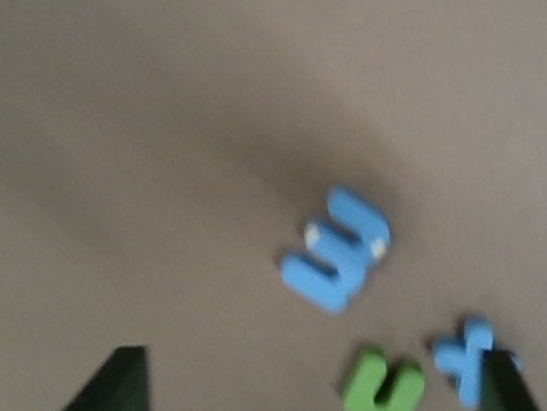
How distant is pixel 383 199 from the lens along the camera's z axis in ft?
0.680

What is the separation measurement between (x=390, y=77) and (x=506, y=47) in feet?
0.121

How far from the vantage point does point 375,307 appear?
219mm

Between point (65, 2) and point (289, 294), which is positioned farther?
point (289, 294)

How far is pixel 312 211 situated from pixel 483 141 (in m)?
0.060

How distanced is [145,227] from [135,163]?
0.022m

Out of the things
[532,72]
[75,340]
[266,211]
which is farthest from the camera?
[75,340]

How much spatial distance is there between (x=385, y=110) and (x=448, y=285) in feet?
0.209

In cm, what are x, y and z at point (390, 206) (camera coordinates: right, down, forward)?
(3.8, 0.0, 20.8)

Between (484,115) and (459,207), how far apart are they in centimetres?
3.1

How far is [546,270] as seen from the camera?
0.683ft

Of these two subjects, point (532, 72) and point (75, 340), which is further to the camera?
point (75, 340)

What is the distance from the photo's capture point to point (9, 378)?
0.797ft

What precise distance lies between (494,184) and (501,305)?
0.043 meters

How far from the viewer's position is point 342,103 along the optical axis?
0.655 ft

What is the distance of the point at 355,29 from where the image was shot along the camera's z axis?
192 mm

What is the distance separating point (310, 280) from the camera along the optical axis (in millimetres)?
211

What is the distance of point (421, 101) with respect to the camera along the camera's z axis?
0.644ft

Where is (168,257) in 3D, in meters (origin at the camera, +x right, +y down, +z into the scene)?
(-0.034, 0.017, 0.222)

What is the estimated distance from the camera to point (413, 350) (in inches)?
8.75

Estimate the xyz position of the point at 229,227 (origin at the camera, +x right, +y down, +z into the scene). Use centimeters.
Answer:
(-1.4, 0.7, 21.6)

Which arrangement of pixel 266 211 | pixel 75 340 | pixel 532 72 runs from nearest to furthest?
pixel 532 72 → pixel 266 211 → pixel 75 340

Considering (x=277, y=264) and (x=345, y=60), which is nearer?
(x=345, y=60)
